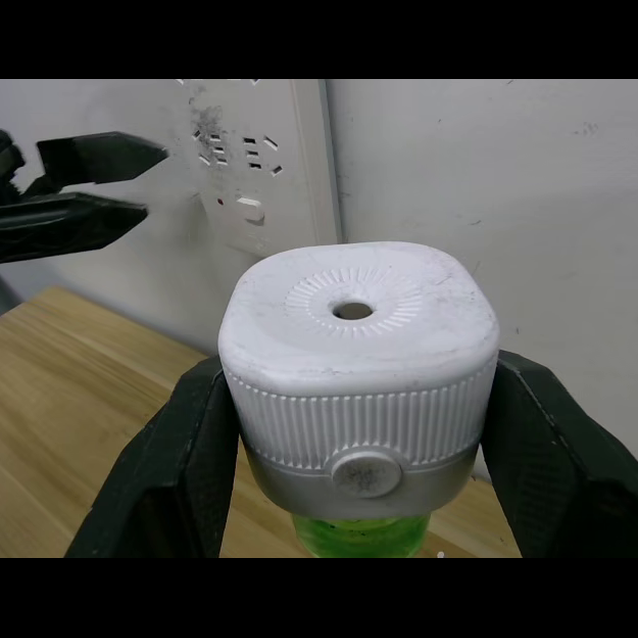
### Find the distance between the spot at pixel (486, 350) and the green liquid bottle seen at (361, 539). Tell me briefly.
Just about 53 millimetres.

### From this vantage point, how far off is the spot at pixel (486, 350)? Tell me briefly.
That's 69 millimetres.

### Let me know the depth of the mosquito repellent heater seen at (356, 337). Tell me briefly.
73 millimetres.

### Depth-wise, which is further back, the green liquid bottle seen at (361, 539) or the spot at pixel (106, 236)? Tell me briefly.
The spot at pixel (106, 236) sits farther back.

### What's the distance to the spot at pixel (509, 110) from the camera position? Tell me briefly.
Approximately 149 millimetres.

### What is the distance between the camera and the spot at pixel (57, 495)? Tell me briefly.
About 328 millimetres from the camera.

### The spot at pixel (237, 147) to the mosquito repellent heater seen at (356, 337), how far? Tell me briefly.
Approximately 157 millimetres.

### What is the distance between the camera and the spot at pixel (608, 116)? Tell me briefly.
About 133 millimetres.

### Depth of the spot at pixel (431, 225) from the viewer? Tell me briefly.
About 199 millimetres.

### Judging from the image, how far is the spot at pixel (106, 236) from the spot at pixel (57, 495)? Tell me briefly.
254 millimetres

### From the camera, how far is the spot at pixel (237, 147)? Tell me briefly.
About 195 millimetres.

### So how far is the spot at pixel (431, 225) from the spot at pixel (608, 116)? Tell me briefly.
The distance is about 81 millimetres.

